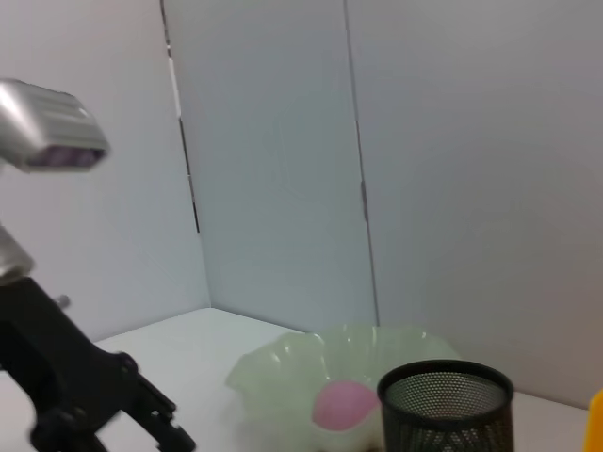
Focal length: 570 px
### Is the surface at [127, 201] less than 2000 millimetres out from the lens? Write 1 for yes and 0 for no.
1

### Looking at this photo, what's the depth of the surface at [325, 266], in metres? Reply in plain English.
The range from the camera to the surface at [325, 266] is 0.736 metres.

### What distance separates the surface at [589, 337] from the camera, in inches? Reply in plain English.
The surface at [589, 337] sits 19.7 inches from the camera.

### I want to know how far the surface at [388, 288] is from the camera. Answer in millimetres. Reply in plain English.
The camera is separated from the surface at [388, 288] by 660 millimetres.

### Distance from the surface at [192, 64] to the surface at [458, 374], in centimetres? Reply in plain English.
Going straight from the surface at [458, 374] to the surface at [192, 64] covers 65.8 centimetres.

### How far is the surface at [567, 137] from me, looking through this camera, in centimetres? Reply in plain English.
Seen from the camera, the surface at [567, 137] lies at a depth of 47.3 centimetres.

